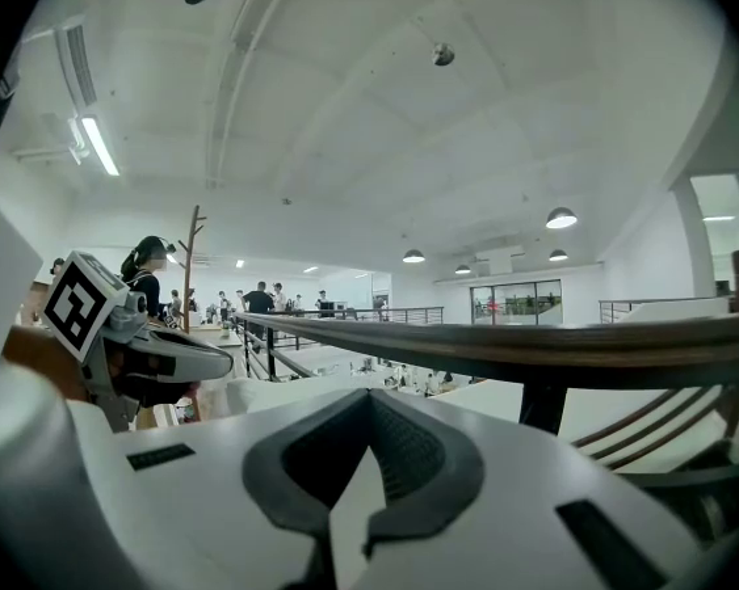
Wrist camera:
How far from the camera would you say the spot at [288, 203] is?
384.8 cm
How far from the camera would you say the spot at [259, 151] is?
256.5 cm
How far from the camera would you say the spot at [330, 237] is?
462.6 cm
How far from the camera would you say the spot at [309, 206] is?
408.2 cm
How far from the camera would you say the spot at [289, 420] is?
6.9 cm
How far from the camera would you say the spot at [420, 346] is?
33.8 cm
